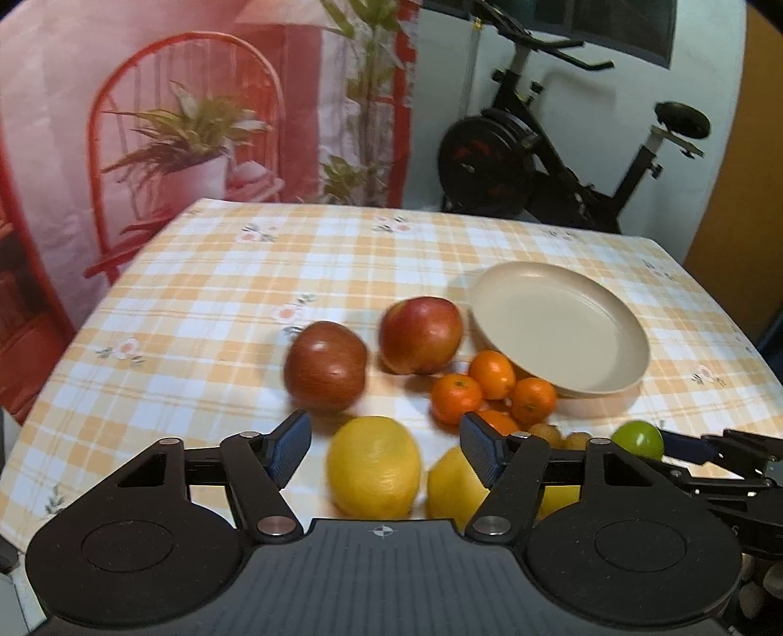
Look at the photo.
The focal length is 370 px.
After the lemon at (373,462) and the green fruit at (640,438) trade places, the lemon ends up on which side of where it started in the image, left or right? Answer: right
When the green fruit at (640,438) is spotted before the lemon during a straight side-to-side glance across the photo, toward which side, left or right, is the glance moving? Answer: left
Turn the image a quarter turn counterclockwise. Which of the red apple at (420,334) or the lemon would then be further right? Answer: the lemon
